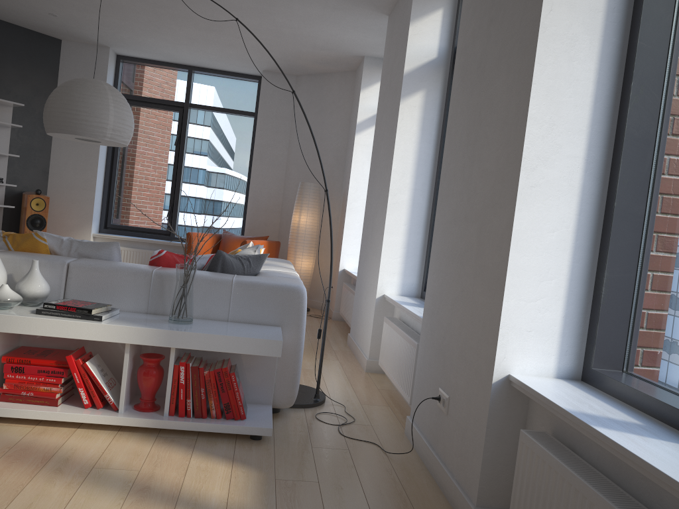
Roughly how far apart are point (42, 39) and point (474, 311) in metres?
7.06

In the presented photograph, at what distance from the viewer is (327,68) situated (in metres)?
7.30

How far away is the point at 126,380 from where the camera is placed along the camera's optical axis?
108 inches

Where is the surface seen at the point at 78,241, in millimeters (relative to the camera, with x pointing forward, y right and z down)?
(3298, -1463, -73)

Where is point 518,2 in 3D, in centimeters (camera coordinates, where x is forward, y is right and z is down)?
(230, 70, -98)

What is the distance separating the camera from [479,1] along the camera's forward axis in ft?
9.10

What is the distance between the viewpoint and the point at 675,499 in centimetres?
139

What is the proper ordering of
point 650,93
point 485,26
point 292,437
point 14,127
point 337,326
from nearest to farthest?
point 650,93 → point 485,26 → point 292,437 → point 337,326 → point 14,127

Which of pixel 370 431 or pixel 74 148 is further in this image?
pixel 74 148

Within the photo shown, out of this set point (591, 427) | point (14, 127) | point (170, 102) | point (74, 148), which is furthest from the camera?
point (170, 102)

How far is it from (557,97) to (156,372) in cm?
211

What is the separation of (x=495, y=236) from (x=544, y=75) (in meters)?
0.61

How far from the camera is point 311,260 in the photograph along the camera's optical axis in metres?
7.08

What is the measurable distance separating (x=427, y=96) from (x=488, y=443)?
2905 mm

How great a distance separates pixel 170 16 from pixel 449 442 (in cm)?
529

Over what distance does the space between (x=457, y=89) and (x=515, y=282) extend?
126 cm

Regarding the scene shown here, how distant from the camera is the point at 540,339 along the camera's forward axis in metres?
2.15

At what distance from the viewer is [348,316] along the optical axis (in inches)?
233

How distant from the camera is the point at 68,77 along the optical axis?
7.49m

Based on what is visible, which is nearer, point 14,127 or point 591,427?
point 591,427

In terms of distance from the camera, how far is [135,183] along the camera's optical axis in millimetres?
8111

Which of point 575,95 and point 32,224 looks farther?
point 32,224

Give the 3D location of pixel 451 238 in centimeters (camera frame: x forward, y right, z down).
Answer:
(280, 53, -8)
